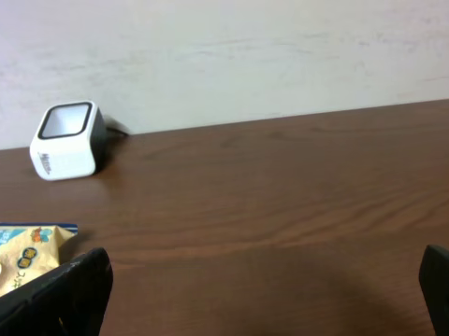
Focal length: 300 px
how far left or right do the fingers have to go to be in line with the snack packet seen at (12,250) Left: 23.5 centimetres.
After going 10 centimetres forward, am I still short of the snack packet seen at (12,250)? True or false? True.
